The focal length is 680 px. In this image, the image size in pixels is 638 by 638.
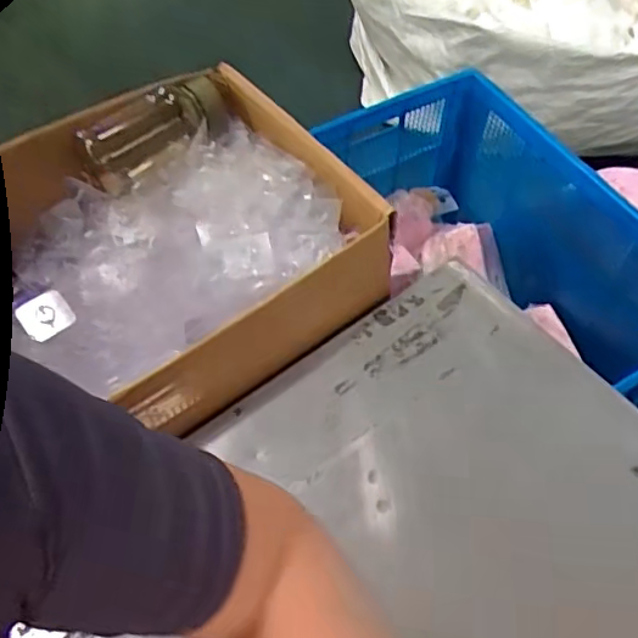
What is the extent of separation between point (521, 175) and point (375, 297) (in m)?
1.010

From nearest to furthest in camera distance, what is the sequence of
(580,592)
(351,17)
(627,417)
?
(580,592) → (627,417) → (351,17)

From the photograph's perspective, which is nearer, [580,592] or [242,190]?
[580,592]

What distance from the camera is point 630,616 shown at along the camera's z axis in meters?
0.636

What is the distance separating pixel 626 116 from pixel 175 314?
5.710ft

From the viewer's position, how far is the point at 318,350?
2.599 ft

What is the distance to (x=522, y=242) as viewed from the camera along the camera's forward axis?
5.762ft

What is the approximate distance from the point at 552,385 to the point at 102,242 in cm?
59.1

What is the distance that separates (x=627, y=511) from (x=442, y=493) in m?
0.181

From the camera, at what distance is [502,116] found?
1.601m

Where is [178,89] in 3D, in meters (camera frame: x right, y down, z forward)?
(-0.186, -0.303, 0.897)

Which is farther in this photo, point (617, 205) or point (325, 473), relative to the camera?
point (617, 205)

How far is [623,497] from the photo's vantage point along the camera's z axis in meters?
0.675

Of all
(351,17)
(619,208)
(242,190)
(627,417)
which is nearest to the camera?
(627,417)

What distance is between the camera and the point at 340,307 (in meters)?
0.826

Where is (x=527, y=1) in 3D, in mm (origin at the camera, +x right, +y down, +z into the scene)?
(664, -1009, 2159)

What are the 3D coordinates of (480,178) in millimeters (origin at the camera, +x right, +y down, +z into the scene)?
(413, -360, 1735)

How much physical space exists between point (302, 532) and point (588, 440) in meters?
0.404

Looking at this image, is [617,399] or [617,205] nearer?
[617,399]

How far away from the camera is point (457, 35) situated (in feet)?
6.361

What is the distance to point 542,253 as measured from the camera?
1.710 meters

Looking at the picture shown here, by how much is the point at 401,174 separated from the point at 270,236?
0.986 m

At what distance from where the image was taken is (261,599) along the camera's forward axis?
0.413 meters
